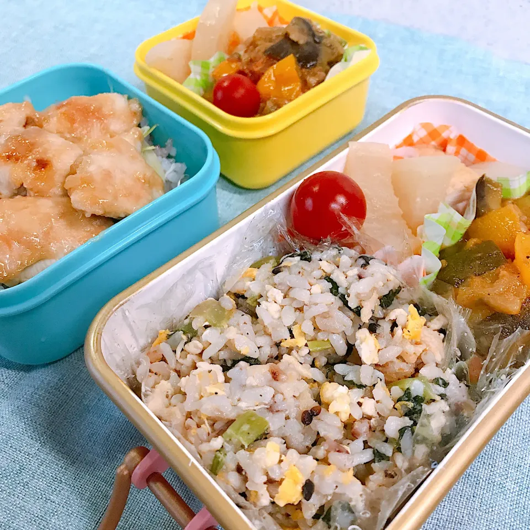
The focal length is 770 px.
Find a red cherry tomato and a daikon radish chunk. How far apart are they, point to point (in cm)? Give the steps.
Red cherry tomato: at (327, 206), depth ≈ 26.7 cm
Daikon radish chunk: at (379, 197), depth ≈ 29.0 cm
Offset in the image plane ≈ 2.2 cm
Depth offset = 29.0 - 26.7 = 2.3 cm
Distance = sqrt(offset in the image plane^2 + depth offset^2) = sqrt(2.2^2 + 2.3^2) = 3.2 cm
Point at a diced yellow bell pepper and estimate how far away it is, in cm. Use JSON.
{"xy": [498, 228], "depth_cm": 27.7}
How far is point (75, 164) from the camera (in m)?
0.299
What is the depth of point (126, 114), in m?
0.327
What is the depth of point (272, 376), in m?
0.232
